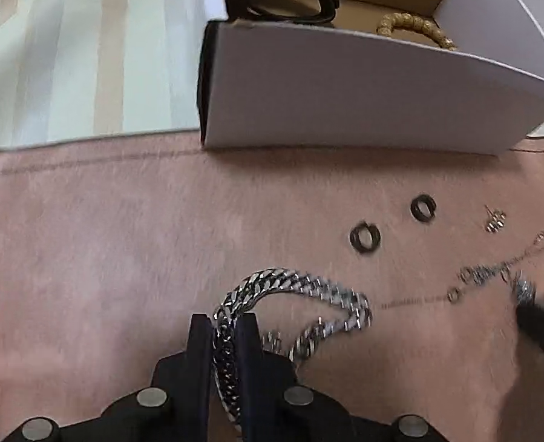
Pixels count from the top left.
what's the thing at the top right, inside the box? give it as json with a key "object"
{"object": "tan beaded loop, like a bracelet"}
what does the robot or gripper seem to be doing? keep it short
picking up a silver chain
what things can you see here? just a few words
a box, a silver chain, two dark rings, a thin chain, a beaded loop, gripper fingers
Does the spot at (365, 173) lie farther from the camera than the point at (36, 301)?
yes
